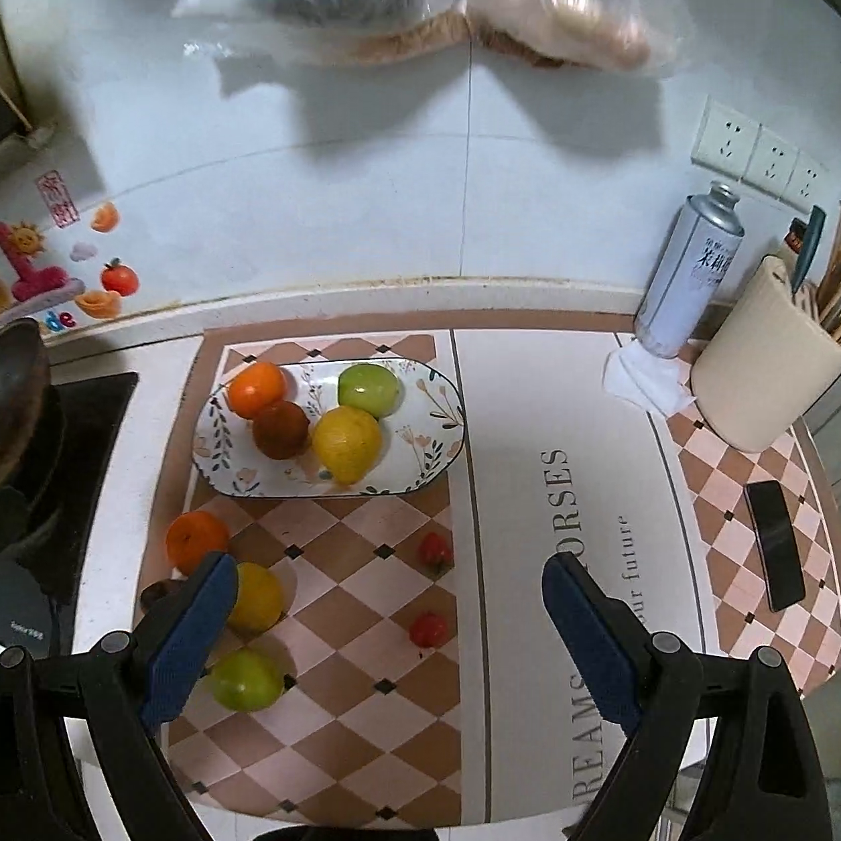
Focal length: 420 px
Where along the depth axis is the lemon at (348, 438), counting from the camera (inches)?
It's roughly 13.8in from the lens.

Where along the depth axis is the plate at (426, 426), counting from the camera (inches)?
It's roughly 16.3in from the lens.

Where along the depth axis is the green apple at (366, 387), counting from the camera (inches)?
It's roughly 15.3in from the lens.

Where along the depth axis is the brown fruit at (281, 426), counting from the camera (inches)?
It's roughly 14.6in from the lens.

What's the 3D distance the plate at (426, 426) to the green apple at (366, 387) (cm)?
The distance is about 7.3cm.

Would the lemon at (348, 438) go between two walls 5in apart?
yes

